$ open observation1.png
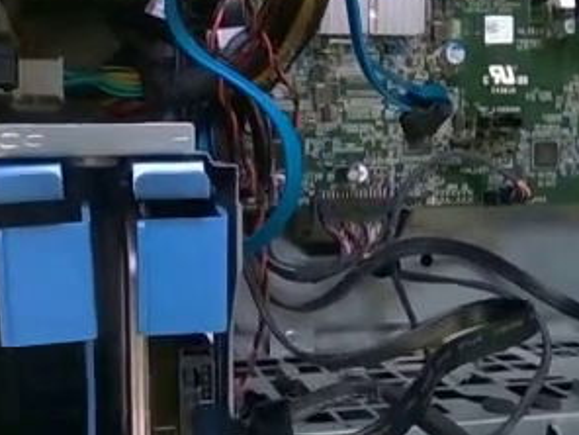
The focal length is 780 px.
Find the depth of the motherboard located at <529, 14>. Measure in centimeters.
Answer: 34.4 centimeters
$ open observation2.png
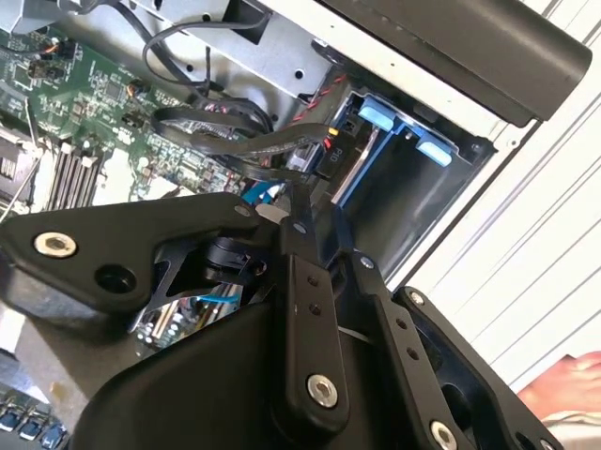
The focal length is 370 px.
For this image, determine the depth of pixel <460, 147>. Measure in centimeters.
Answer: 17.3 centimeters
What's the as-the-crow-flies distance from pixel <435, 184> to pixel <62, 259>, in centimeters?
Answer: 18.8 centimeters
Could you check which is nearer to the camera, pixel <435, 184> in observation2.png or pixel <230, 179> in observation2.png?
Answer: pixel <435, 184> in observation2.png
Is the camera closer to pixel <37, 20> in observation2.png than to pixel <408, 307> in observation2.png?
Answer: no
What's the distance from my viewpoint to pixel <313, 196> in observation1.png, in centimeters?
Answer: 31.9 centimeters
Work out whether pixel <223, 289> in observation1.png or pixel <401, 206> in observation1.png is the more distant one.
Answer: pixel <401, 206> in observation1.png
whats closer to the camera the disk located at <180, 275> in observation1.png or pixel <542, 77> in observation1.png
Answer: the disk located at <180, 275> in observation1.png
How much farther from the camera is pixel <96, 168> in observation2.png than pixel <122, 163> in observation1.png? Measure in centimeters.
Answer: 17.2 centimeters
